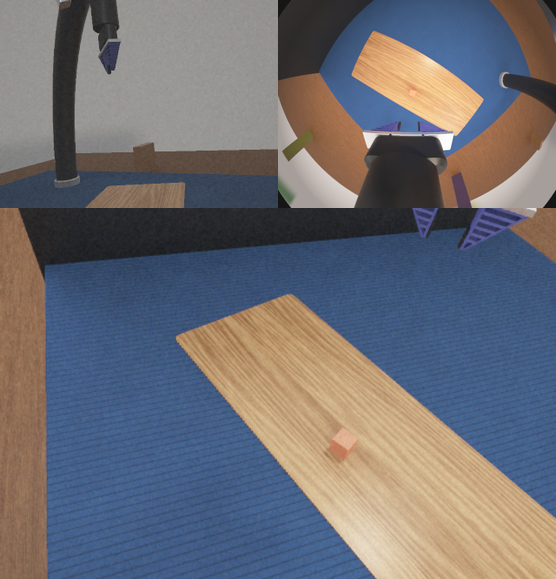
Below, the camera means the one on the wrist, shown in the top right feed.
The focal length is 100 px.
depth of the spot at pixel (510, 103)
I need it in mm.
About 449 mm.
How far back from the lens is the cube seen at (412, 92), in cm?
About 42.6 cm.
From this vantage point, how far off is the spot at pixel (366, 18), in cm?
About 34.3 cm.
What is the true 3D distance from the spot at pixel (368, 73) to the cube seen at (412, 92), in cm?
About 23.2 cm.
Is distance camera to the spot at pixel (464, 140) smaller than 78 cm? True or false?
True.
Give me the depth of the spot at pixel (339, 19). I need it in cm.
About 26.8 cm.
